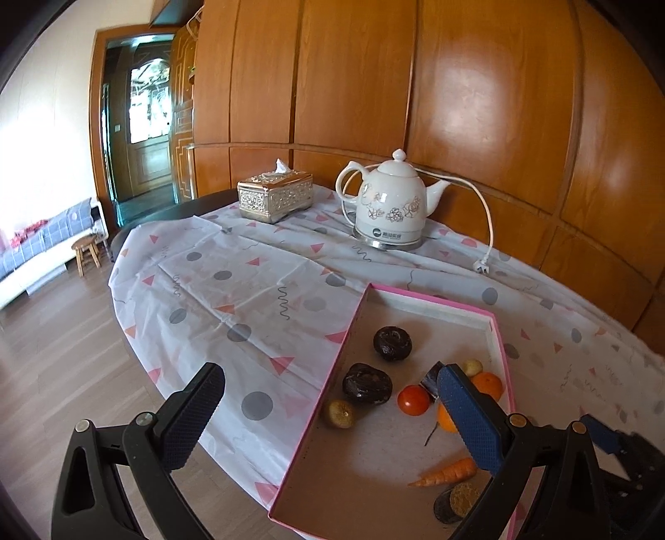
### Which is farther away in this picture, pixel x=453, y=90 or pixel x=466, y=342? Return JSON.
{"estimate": "pixel x=453, y=90"}

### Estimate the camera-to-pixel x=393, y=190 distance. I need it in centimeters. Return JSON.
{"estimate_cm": 42.8}

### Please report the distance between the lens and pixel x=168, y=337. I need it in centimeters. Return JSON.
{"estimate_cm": 27.1}

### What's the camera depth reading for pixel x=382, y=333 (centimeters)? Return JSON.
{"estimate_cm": 26.5}

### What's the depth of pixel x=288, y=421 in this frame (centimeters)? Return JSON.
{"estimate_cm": 20.2}

